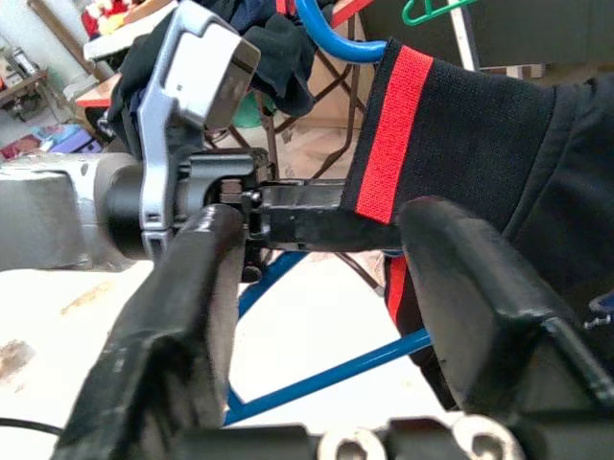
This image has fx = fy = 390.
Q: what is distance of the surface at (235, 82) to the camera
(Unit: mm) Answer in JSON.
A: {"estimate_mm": 168}
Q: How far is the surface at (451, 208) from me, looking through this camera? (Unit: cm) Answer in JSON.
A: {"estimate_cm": 8.5}
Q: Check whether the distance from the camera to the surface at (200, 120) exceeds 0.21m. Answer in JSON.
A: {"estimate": false}
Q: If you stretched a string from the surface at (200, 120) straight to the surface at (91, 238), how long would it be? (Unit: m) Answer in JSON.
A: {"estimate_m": 0.081}
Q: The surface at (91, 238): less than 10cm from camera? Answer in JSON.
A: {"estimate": false}
